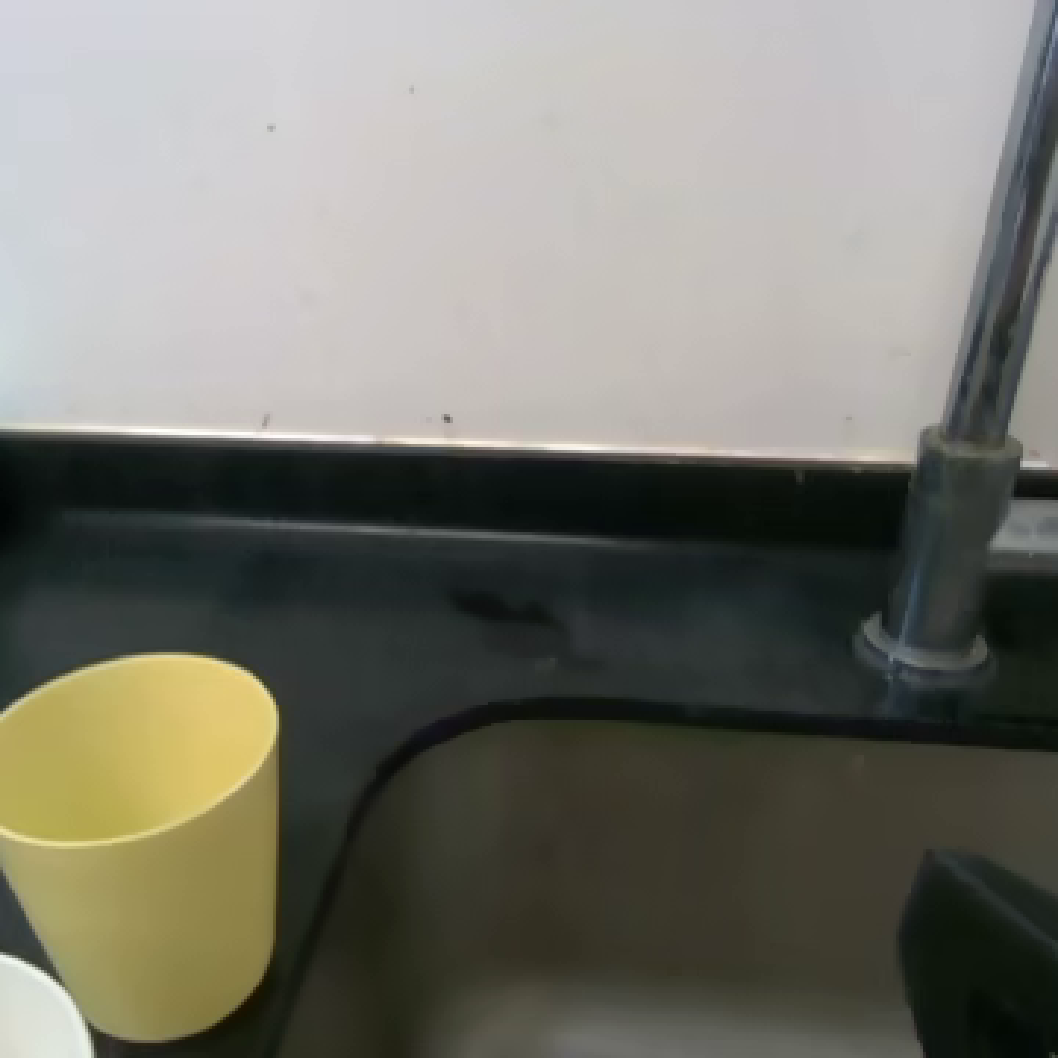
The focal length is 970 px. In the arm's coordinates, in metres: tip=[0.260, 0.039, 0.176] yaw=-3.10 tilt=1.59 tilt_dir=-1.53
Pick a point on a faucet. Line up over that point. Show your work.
Faucet: at (980, 530)
Going straight down, the gripper lands: below the picture
Offset right in the picture ~ 0.198 m
Offset up in the picture ~ 0.258 m
Picture right, in the arm's axes = (cos(yaw), sin(yaw)) = (cos(-3.10), sin(-3.10)) = (-0.999, -0.042)
Picture up, in the arm's axes = (-sin(yaw), cos(yaw)) = (0.042, -0.999)
Move = offset right * picture right + offset up * picture up = 0.198 * (-0.999, -0.042) + 0.258 * (0.042, -0.999) = (-0.187, -0.266) m
Target = tip + move = (0.260, 0.039) + (-0.187, -0.266) = (0.073, -0.227) m
Length of the move = sqrt((-0.187)**2 + (-0.266)**2) = 0.325 m
Lined up before the move (within 0.02 m)? 0.325 >= 0.02, so no
